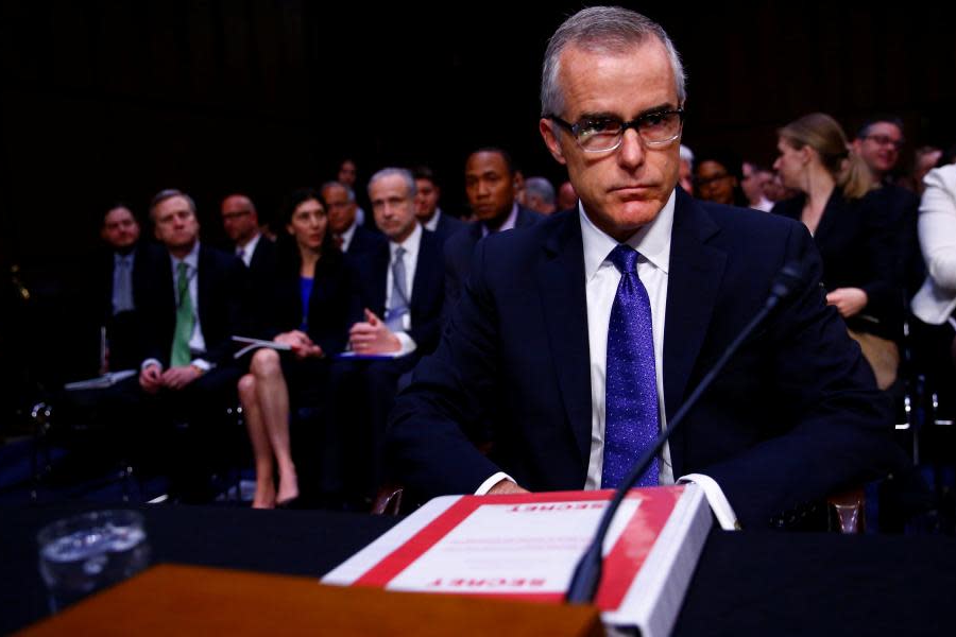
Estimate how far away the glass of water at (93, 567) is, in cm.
74.6
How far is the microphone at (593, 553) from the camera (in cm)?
73.8
